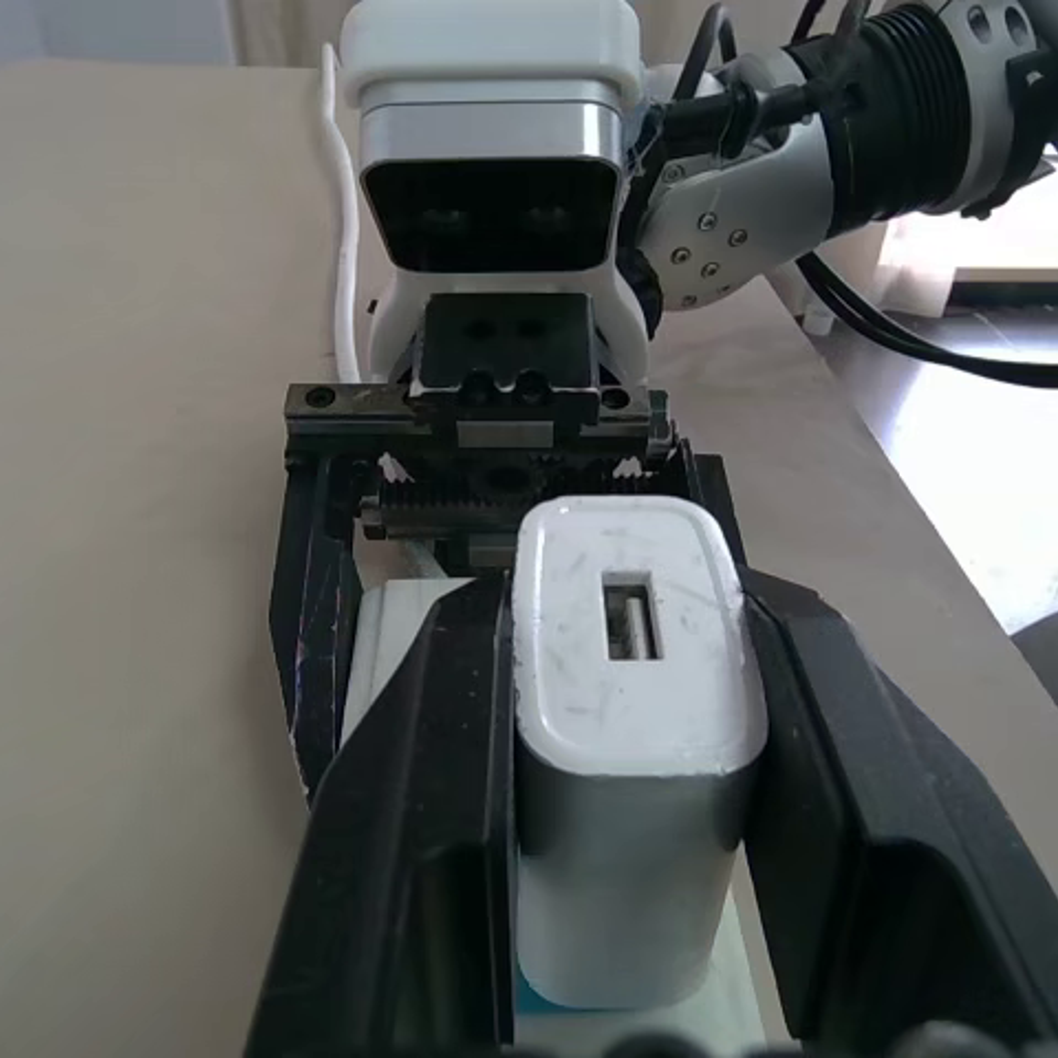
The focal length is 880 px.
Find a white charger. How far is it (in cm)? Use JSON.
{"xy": [627, 728], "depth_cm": 7.4}
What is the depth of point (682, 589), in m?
0.086
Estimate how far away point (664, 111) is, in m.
0.152
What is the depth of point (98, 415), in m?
0.263
